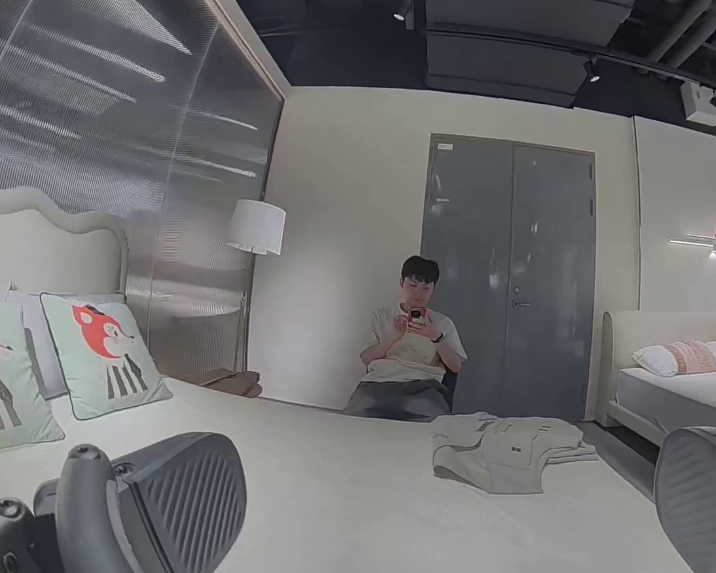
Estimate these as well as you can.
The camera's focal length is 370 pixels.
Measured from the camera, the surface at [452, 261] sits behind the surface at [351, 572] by 234 centimetres.
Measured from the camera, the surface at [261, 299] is 310 centimetres away.
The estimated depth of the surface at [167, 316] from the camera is 207 centimetres.
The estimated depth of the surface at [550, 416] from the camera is 264 centimetres.
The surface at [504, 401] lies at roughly 272 centimetres from the camera.
